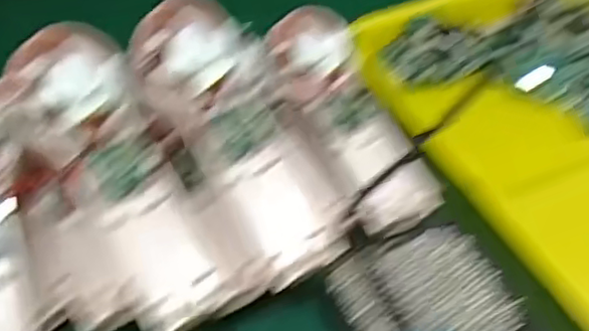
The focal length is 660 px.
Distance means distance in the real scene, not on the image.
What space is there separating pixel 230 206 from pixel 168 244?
0.04 metres

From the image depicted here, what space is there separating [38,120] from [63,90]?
21mm

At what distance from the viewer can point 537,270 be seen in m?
0.37

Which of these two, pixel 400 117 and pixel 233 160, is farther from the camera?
pixel 400 117

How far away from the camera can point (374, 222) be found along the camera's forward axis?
0.40 meters

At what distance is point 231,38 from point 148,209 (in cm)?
11.3

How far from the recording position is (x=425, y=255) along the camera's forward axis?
38.0 cm

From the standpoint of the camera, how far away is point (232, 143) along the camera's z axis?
38.8cm

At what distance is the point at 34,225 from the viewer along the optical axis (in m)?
0.35

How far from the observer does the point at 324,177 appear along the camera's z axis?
1.365 feet

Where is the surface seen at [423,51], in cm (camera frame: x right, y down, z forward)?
(10.0, -8.8, 51.2)

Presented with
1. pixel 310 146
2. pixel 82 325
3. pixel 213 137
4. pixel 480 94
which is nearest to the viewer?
pixel 82 325

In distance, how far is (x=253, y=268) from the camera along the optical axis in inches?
14.43

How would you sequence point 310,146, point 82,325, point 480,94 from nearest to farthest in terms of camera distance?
point 82,325 < point 310,146 < point 480,94

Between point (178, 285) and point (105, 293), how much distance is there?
40 mm

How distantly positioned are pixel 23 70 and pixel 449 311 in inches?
10.52

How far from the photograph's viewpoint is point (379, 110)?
0.45 meters

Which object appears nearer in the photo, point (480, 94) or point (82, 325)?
point (82, 325)

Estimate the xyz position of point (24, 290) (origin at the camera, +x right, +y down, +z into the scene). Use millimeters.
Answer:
(-141, 65, 348)

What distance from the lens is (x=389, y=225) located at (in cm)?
39.7

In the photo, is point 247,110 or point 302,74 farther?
point 302,74

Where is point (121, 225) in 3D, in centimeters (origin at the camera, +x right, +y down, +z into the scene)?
(-9.2, 3.2, 35.4)

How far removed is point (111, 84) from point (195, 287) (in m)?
0.12
